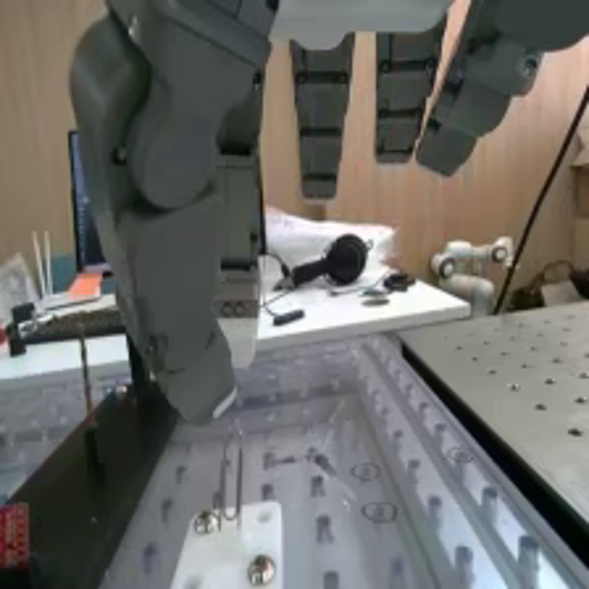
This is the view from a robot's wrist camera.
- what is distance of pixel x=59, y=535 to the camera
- 16 cm
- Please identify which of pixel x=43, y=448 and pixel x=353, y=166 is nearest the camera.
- pixel x=43, y=448
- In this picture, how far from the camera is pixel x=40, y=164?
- 256 cm
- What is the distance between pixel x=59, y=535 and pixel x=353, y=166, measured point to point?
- 249 cm
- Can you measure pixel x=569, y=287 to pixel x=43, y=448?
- 262 cm
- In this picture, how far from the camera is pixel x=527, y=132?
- 265 cm
